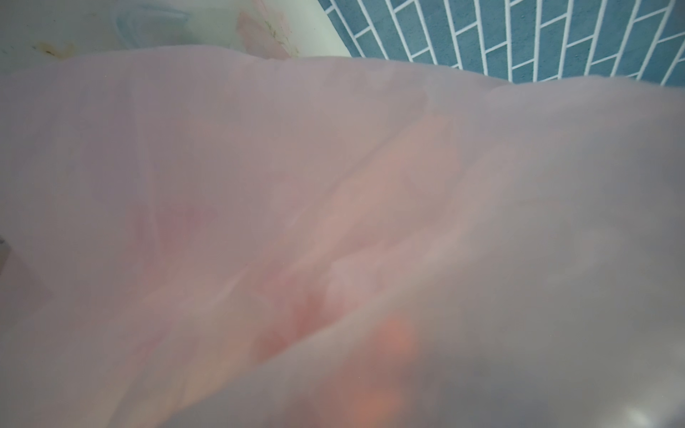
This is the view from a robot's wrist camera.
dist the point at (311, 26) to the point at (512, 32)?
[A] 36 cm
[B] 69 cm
[A]
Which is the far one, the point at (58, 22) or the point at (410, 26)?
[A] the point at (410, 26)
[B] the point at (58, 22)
[A]
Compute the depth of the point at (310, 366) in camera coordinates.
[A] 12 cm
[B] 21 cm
[A]
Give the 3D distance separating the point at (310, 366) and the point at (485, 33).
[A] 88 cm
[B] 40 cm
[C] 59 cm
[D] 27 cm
[C]
